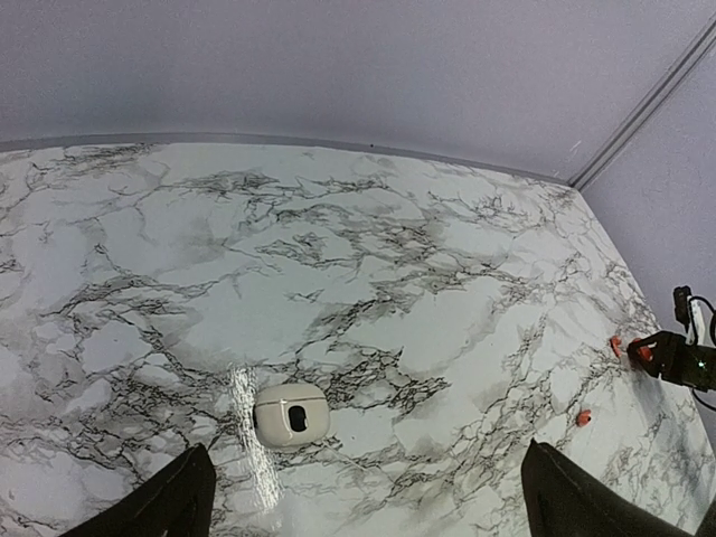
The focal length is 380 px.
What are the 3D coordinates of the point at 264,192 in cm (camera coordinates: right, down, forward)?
(-10.7, -8.7, 38.4)

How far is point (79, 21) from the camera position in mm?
242

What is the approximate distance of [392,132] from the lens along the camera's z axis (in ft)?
1.703

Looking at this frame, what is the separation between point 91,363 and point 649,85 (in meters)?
0.962

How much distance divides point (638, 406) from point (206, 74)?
710 mm

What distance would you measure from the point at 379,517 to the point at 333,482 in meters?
0.046

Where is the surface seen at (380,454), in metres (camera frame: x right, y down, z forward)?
(0.012, 0.142, 0.277)

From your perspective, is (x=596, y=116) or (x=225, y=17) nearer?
(x=225, y=17)

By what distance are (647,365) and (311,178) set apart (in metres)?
0.529

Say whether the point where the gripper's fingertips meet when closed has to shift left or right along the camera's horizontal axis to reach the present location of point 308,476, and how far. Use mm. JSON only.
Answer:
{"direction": "left", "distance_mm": 43}

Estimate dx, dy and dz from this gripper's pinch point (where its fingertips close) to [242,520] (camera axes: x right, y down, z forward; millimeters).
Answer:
(-85, 115, 119)

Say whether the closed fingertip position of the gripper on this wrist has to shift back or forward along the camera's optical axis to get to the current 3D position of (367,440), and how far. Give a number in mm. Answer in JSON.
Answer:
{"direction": "forward", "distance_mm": 187}

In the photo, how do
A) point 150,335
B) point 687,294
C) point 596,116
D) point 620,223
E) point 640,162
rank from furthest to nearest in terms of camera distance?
1. point 620,223
2. point 640,162
3. point 596,116
4. point 687,294
5. point 150,335

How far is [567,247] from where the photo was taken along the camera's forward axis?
570 mm

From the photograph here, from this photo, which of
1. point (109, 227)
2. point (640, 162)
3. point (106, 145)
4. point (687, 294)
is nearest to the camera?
point (109, 227)

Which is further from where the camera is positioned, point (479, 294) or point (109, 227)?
point (479, 294)

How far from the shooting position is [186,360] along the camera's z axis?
0.856ft

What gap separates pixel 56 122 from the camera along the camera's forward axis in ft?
1.032

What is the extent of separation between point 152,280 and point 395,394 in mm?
229

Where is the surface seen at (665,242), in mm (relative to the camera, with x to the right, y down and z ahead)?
(619, -69, 609)

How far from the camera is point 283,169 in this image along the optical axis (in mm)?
415

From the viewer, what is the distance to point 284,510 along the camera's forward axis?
0.744 feet

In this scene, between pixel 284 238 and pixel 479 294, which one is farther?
pixel 479 294

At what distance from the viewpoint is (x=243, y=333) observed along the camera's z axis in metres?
0.292

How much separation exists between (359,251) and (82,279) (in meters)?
0.269

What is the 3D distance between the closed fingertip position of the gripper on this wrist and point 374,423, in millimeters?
209

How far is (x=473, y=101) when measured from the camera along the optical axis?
1.658ft
